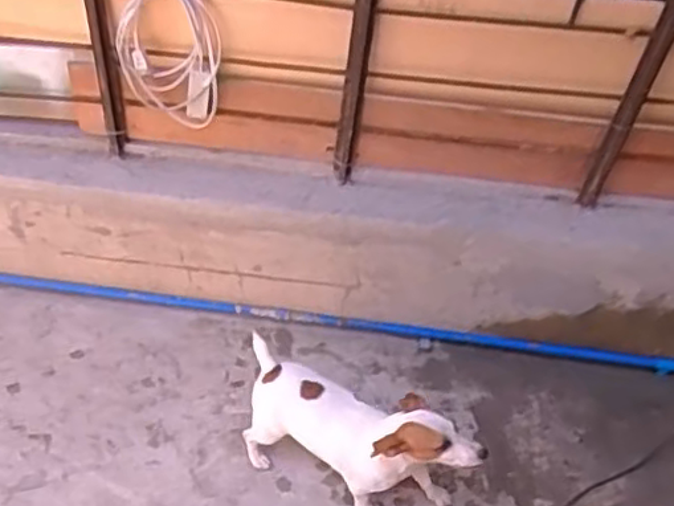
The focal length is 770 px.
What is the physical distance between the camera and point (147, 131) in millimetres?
1735

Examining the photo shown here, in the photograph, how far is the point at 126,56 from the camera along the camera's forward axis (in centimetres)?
155.2

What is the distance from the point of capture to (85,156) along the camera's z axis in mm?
1758

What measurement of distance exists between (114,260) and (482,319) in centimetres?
91.4

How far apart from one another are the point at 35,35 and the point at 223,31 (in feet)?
1.326

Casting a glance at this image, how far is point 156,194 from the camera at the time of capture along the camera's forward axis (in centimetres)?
176.2

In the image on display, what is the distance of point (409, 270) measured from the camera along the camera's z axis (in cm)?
179.6

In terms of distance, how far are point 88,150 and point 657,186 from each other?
1.230 meters

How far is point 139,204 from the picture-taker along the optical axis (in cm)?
173.6

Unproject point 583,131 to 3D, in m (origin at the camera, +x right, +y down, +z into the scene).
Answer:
(0.481, -0.233, 1.630)

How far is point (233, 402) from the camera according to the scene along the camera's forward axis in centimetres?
177.4

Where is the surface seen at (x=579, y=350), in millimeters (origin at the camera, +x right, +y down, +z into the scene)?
(574, 239, 1904)

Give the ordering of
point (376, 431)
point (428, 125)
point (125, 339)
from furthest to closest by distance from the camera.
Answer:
point (125, 339) → point (428, 125) → point (376, 431)

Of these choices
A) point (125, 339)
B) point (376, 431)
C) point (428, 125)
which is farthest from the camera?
point (125, 339)

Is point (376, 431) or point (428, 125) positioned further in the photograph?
point (428, 125)

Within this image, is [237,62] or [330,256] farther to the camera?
[330,256]

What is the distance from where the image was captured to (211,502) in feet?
5.279

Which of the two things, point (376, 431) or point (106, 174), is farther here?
point (106, 174)

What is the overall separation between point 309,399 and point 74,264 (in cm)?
75.7

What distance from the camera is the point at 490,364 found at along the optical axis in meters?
1.924

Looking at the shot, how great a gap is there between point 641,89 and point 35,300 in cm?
145.3

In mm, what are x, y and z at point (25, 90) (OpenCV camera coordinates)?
(-693, -359, 1693)

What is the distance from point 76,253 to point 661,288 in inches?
53.40
